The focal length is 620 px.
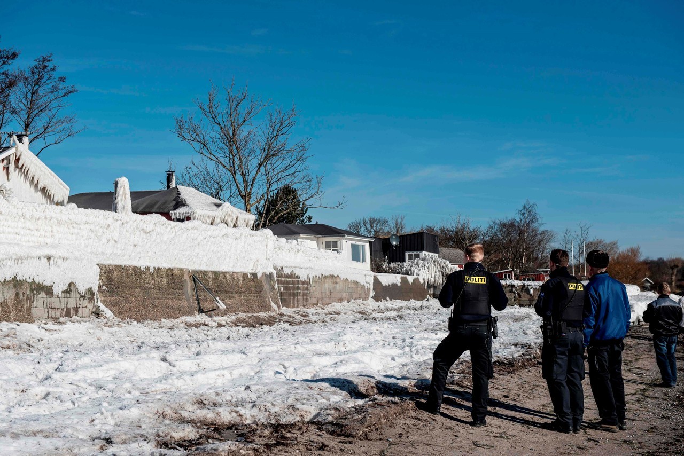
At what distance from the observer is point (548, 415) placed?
6.83m

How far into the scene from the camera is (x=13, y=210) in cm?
1133

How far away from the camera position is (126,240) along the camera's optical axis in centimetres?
1361

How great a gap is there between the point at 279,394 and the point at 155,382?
1.50 m

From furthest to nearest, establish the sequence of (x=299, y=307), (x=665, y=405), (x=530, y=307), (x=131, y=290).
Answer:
(x=530, y=307) > (x=299, y=307) > (x=131, y=290) > (x=665, y=405)

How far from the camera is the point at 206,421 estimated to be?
222 inches

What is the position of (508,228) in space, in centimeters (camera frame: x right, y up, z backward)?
(2044, -3, -7625)

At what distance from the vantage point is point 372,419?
5.96 meters

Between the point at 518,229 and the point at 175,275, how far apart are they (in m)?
65.8

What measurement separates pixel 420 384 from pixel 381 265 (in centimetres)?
3244

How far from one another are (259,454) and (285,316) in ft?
40.1

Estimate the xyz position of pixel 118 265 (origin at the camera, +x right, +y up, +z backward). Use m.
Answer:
(-4.69, -0.78, -13.05)

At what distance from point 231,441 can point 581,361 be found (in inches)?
141

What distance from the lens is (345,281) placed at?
75.9 feet

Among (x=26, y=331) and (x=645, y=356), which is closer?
(x=26, y=331)

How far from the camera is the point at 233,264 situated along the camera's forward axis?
55.9ft

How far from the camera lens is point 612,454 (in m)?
5.46

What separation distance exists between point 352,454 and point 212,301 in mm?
10802

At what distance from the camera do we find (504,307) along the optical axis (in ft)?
21.3

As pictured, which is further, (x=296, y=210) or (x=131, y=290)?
(x=296, y=210)

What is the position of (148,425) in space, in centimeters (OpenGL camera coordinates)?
(-166, -169, -533)

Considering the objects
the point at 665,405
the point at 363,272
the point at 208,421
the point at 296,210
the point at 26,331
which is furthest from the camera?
the point at 296,210

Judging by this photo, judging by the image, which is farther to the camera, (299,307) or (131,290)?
(299,307)
